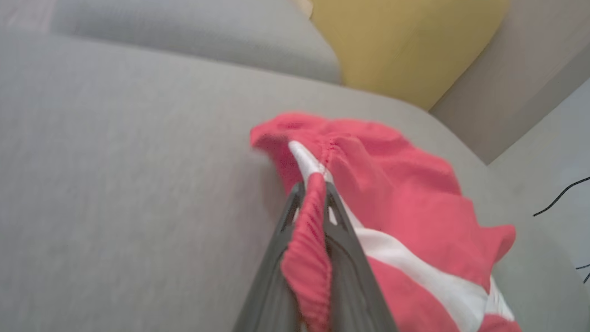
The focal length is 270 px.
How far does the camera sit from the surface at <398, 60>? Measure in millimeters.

630 mm

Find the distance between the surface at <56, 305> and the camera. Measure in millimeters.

117 mm

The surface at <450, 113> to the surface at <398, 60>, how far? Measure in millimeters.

298 mm

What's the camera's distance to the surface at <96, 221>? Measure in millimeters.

146 mm

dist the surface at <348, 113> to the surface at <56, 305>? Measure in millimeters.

335 mm

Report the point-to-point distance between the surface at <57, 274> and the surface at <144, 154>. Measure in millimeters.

85 mm

